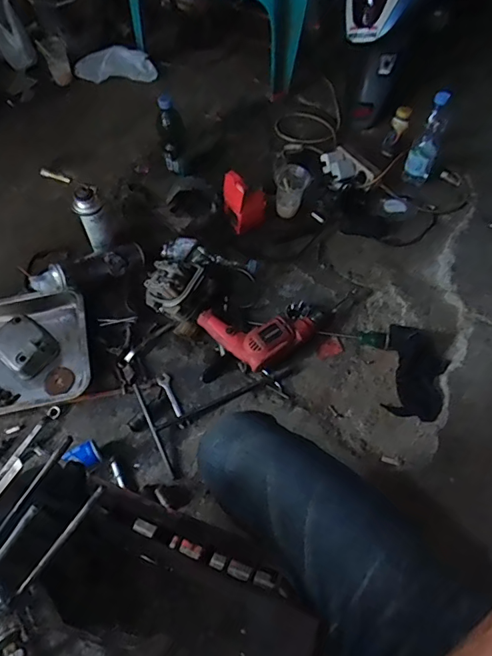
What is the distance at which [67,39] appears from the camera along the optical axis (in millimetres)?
1522

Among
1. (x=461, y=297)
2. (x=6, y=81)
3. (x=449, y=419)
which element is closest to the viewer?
(x=449, y=419)

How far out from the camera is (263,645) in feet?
1.593

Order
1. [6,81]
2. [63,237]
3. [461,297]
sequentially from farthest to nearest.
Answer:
[6,81] → [63,237] → [461,297]

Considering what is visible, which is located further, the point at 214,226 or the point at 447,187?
the point at 447,187

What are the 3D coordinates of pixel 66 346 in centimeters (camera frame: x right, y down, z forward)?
(-39.3, 4.0, 101.8)

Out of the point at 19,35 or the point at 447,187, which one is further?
the point at 19,35

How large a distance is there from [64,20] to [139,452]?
1.421 meters

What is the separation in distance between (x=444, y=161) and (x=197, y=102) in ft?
2.465

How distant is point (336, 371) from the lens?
0.977 m

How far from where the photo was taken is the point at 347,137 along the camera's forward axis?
56.82 inches

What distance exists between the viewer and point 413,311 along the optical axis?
1027 mm

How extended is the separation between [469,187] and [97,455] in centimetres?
114.6

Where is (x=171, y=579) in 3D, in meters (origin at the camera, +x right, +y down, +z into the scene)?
(-0.084, 0.281, 0.522)

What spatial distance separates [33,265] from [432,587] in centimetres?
101.6

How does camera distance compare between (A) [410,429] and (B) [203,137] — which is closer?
(A) [410,429]

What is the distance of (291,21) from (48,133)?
76.9cm

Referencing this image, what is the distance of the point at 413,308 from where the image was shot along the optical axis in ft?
3.381

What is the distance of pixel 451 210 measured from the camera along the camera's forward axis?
3.855 feet

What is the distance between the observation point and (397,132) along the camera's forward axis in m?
1.237

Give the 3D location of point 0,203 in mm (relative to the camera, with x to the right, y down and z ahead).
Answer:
(-657, -335, 1247)

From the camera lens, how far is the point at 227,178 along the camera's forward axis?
1083 millimetres

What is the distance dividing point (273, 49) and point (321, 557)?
4.619ft
